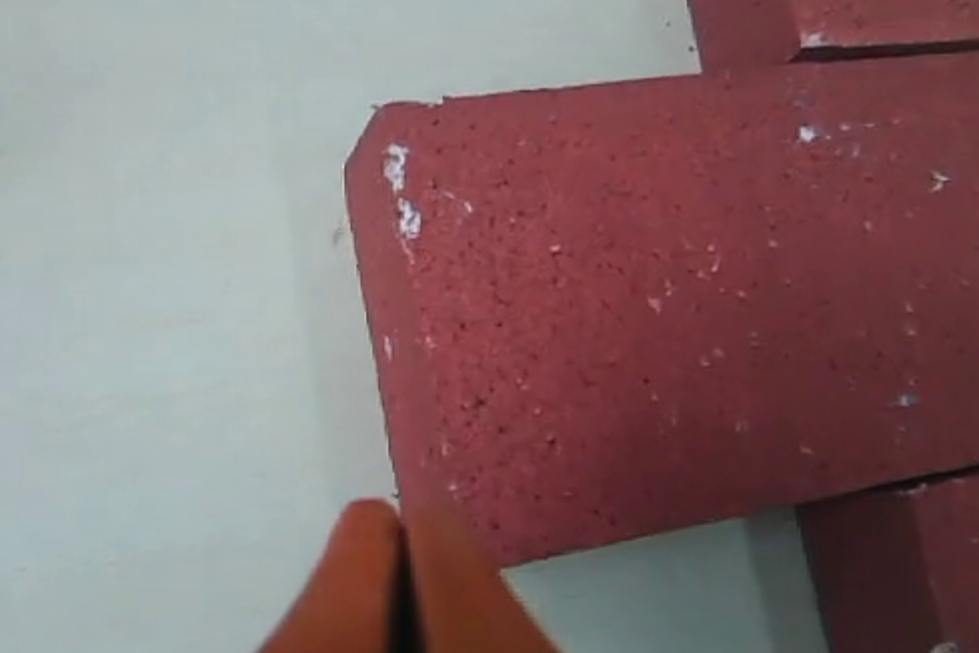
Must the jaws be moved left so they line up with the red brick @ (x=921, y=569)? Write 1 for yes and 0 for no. 0
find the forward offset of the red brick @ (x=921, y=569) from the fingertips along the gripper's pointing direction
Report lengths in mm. Roughly 122 mm.
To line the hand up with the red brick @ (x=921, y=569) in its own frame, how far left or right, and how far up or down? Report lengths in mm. Right: 138 mm, then down: 83 mm.
